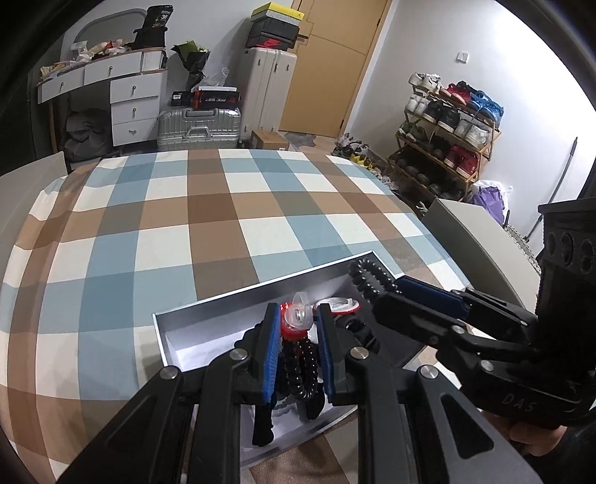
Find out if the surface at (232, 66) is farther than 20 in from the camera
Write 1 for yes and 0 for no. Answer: 1
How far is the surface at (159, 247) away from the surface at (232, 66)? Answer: Looks like 181.6 cm.
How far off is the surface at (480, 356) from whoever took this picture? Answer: About 7.1 cm.
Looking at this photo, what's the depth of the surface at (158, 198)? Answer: Its depth is about 26.8 cm.
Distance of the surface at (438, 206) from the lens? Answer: It's 40.9 cm away.
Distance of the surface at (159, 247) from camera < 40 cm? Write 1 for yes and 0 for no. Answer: 1
